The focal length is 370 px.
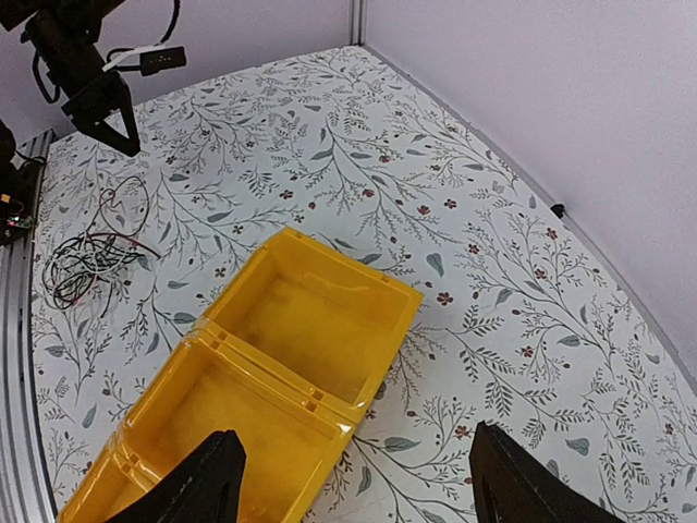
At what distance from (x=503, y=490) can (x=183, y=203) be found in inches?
19.01

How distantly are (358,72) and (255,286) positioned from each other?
1.691ft

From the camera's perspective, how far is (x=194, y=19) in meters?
0.592

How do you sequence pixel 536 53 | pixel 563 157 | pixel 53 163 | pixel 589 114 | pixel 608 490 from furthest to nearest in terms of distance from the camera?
1. pixel 53 163
2. pixel 563 157
3. pixel 536 53
4. pixel 589 114
5. pixel 608 490

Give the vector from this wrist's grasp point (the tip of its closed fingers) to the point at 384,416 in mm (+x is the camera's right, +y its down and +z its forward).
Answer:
(31, 91, 223)

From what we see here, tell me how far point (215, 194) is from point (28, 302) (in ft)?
0.991

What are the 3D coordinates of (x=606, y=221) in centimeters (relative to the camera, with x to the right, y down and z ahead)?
(35.5, -5.2, 42.9)

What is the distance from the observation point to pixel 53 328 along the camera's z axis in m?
0.343

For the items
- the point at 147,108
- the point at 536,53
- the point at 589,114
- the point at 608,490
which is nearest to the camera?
the point at 608,490

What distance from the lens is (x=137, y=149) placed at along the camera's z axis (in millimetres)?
368

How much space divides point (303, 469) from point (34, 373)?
33.2 cm

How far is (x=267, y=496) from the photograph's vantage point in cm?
26.8

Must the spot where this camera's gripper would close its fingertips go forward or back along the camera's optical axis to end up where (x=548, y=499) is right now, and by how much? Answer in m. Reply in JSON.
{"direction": "back", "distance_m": 0.039}

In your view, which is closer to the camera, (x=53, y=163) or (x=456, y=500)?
(x=456, y=500)

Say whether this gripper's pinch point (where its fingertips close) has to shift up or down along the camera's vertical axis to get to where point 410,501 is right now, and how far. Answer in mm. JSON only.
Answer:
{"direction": "down", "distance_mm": 157}

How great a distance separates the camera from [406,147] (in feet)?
1.749

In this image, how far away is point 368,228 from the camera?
441 mm

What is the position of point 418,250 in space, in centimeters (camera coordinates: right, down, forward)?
(8.0, -1.1, 42.4)

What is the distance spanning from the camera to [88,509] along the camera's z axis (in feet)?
0.709

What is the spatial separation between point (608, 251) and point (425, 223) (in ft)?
0.898

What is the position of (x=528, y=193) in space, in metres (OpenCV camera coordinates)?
(0.258, -0.095, 0.489)

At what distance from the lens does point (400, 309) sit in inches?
12.41

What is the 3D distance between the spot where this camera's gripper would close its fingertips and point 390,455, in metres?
0.239

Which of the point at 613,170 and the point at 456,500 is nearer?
the point at 456,500

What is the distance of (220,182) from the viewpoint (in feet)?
1.579

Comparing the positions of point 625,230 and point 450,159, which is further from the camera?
point 450,159
